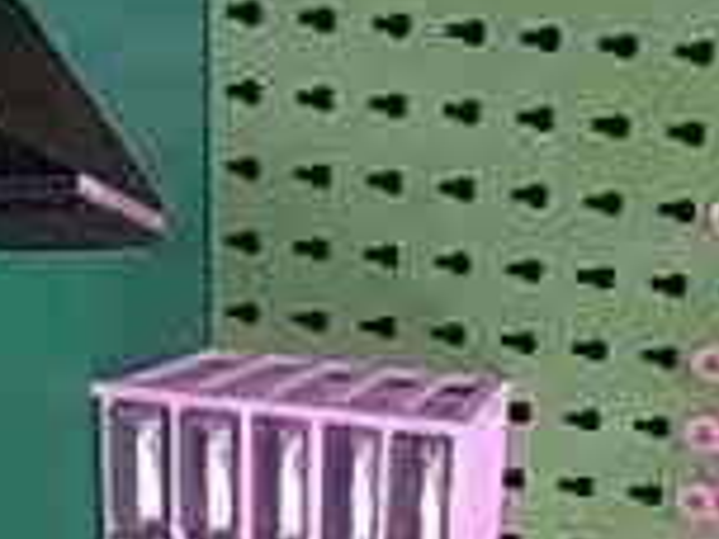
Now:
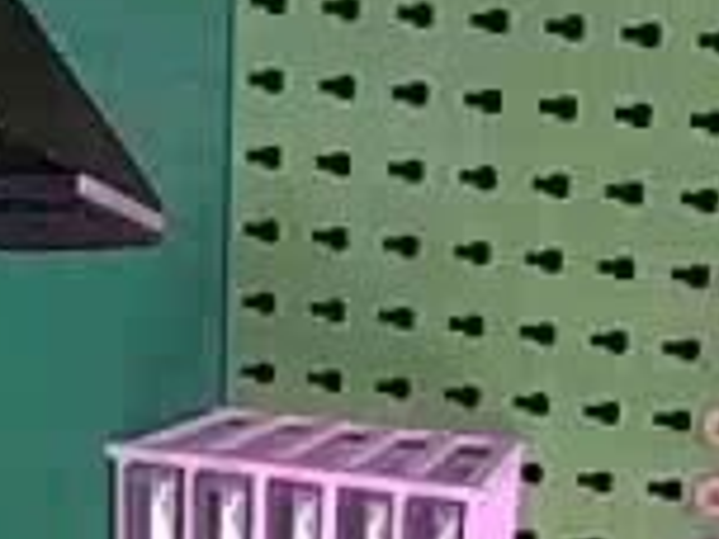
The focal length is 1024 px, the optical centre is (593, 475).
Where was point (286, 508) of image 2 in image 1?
[272, 445]
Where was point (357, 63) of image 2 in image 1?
out of view
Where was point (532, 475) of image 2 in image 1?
[519, 414]
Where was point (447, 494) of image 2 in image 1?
[434, 427]
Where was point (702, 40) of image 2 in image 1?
out of view
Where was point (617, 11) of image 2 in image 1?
out of view
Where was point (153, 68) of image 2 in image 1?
out of view
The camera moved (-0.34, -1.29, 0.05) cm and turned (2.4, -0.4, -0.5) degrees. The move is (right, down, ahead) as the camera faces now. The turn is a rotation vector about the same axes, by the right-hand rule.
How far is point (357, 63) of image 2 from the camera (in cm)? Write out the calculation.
Same point in image 1: out of view, so can't triangulate
Depth by eye: about 67.5 cm
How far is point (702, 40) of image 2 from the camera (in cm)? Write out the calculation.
Same point in image 1: out of view, so can't triangulate
Depth by eye: about 66.5 cm
